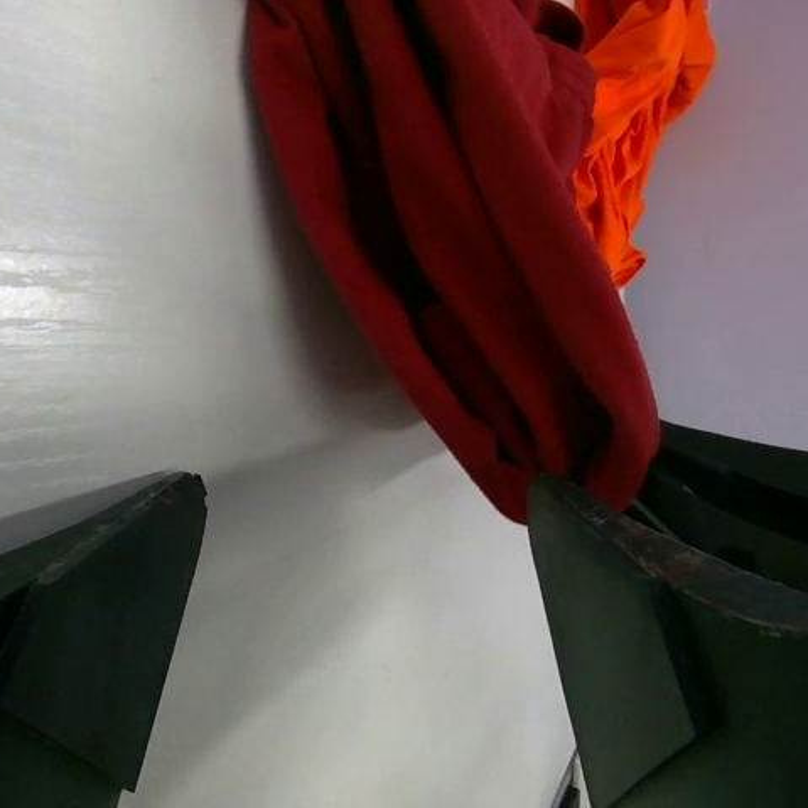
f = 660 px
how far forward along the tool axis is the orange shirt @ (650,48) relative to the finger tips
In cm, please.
35 cm
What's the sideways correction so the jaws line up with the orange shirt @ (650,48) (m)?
0.17 m to the right
